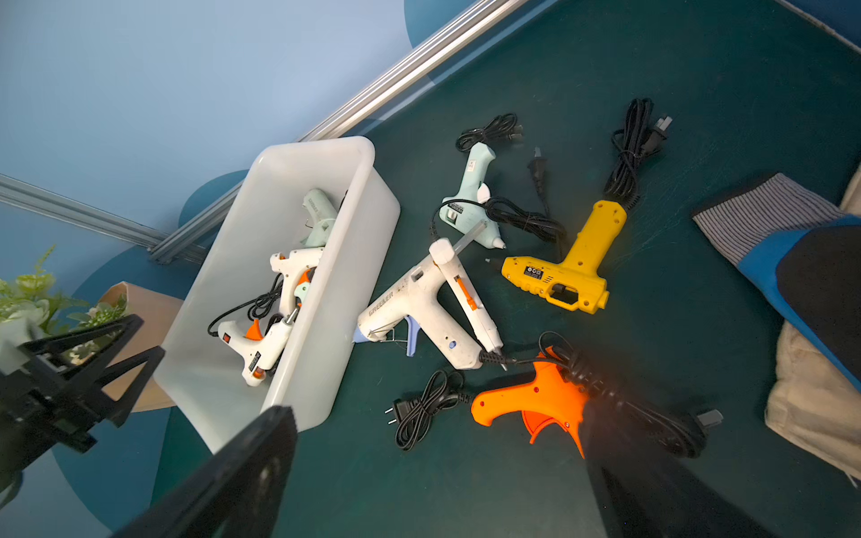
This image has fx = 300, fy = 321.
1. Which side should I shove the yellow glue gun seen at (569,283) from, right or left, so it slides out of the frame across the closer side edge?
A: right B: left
B
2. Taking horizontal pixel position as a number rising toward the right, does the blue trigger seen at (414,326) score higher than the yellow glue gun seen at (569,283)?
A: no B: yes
A
